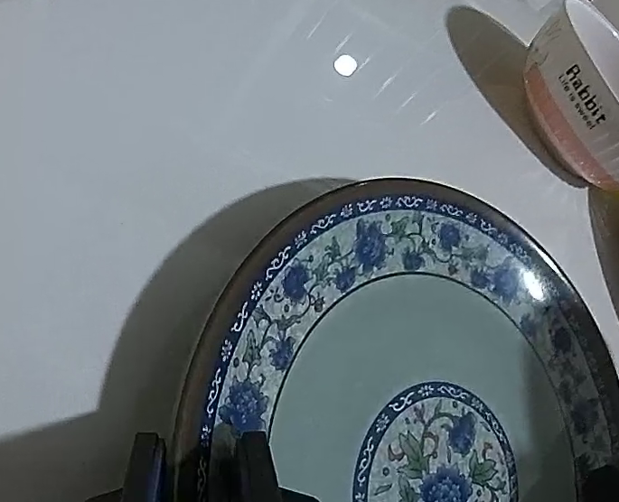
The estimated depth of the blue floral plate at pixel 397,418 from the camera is 16 centimeters.
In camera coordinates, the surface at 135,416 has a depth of 13 centimeters.
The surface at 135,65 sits 17 centimeters from the camera.
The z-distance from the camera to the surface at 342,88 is 22 centimeters.
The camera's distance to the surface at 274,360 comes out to 14 centimeters.
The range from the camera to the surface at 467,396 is 18 centimeters.
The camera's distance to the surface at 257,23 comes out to 21 centimeters.
